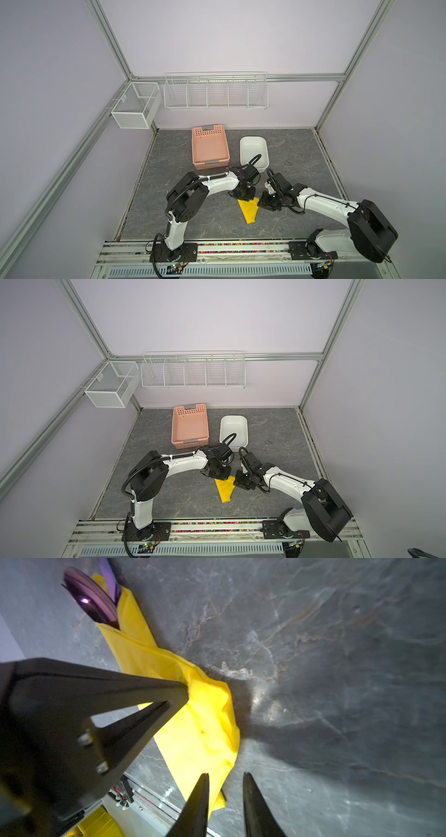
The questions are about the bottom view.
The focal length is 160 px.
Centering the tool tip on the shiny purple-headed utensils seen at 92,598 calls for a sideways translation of 9.4 centimetres to the left.
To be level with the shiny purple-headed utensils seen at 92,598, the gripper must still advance 6.7 centimetres.
